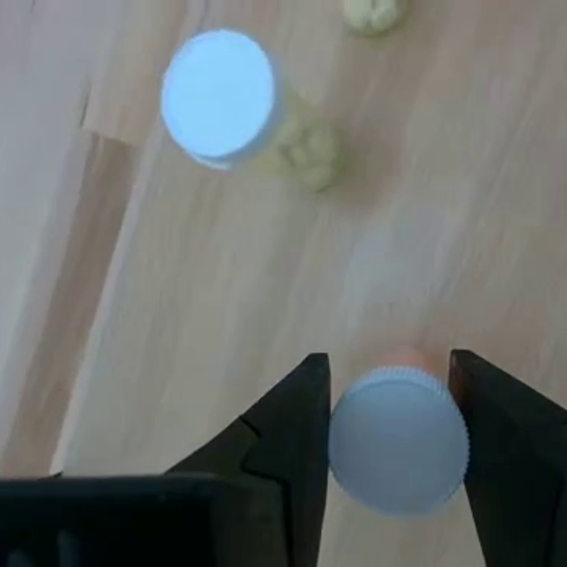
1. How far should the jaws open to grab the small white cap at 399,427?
2.4 cm
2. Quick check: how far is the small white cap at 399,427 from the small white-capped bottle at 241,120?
6.8 cm
